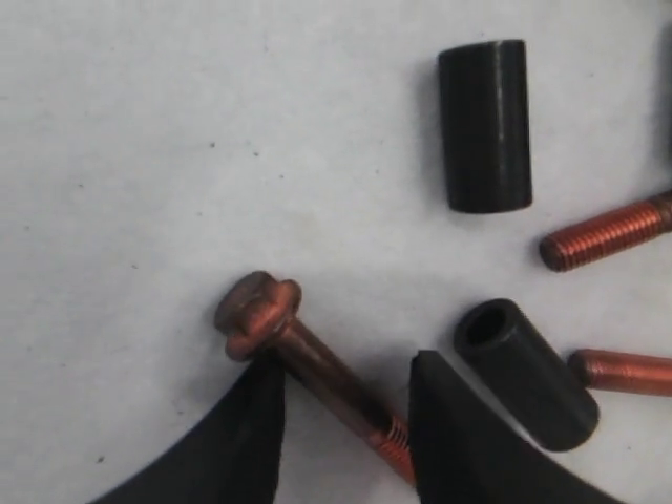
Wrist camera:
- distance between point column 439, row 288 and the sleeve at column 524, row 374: 1 in.
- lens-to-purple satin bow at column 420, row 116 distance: No purple satin bow in this image.
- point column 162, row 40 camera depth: 4 in.
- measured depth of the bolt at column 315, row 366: 4 in.
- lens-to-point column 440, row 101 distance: 4 in.
